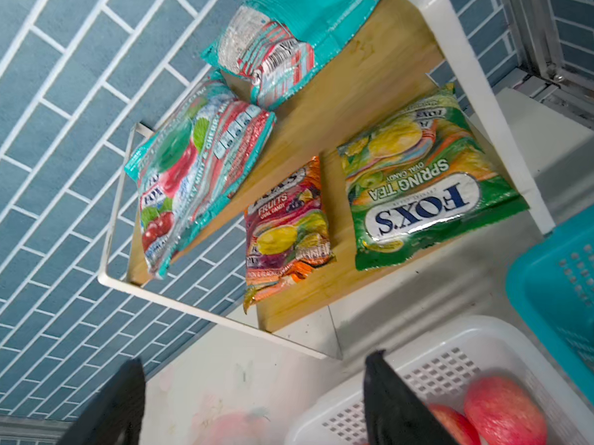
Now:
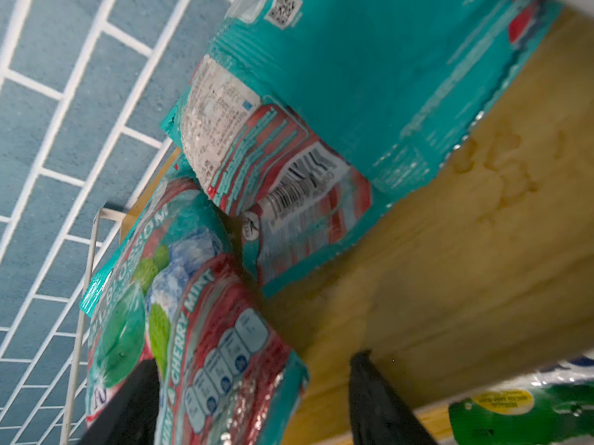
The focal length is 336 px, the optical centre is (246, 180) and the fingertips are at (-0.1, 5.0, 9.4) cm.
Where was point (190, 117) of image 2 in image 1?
[228, 34]
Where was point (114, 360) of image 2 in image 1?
[166, 159]
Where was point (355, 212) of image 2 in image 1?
[306, 67]
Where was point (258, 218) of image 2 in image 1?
[261, 73]
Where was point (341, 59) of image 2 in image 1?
[309, 3]
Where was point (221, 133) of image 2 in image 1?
[247, 34]
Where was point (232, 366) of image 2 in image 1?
[242, 124]
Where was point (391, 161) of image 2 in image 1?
[323, 42]
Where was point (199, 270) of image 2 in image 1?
[226, 100]
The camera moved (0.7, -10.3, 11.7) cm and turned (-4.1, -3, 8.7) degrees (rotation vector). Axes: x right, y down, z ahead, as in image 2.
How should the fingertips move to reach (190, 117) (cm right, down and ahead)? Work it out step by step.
In image 1: (228, 34)
Lens distortion: small, but non-square pixels can throw off triangulation
Estimated depth ≈ 15.5 cm
Right of the camera ≈ -2.6 cm
Down from the camera ≈ -2.7 cm
Offset = (right, down, depth) − fingertips = (-2.6, -2.7, 15.5) − (-0.1, 5.0, 9.4) = (-2.5, -7.7, 6.1) cm
Between the fingers? no
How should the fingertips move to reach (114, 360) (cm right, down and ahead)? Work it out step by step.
In image 1: (166, 159)
Lens distortion: small
With the camera's turn undone = (166, 159) rotated by (4.1, 3, -8.7) degrees = (180, 146)
Parallax in y = 146 − 360 = -214 px
Pixels from centre = 146 − 180 = -34 px
Depth = (focal length × move down − pixels from centre × move ahead) ÷ parallax = (336 × (-10.3) − (-34) × 11.7) ÷ (-214) = (-3460.8 − (-397.8)) ÷ (-214) = -3063 ÷ (-214) = 14.3 cm
Right of the camera ≈ -5.7 cm
Down from the camera ≈ 7.2 cm
Offset = (right, down, depth) − fingertips = (-5.7, 7.2, 14.3) − (-0.1, 5.0, 9.4) = (-5.6, 2.2, 4.9) cm
Between the fingers? no
